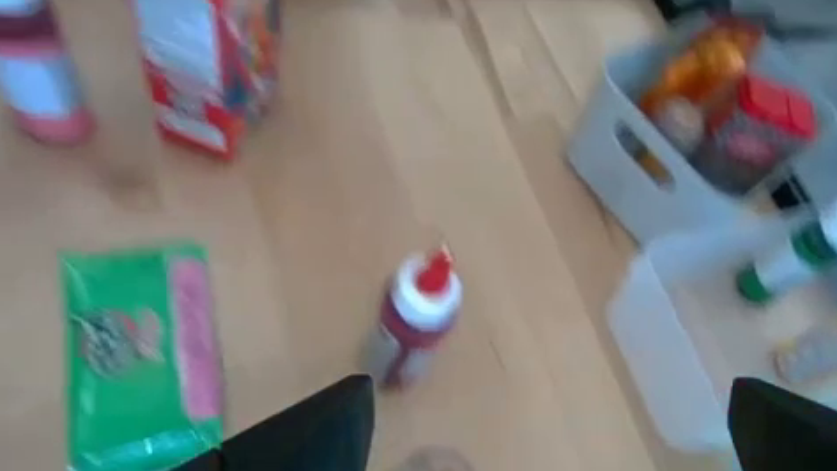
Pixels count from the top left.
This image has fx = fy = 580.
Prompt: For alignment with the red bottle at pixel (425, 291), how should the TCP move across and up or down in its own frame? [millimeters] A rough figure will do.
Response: 44 left, 24 down

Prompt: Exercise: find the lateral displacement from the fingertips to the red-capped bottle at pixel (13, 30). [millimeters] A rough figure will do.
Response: 230 left

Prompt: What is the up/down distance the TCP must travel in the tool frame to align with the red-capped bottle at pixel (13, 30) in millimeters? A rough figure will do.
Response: 80 up

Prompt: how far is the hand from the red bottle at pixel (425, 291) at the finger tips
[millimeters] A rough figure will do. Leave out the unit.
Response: 140

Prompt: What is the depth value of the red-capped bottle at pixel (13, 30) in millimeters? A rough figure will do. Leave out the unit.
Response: 254

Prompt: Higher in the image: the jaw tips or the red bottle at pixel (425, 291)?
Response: the red bottle at pixel (425, 291)

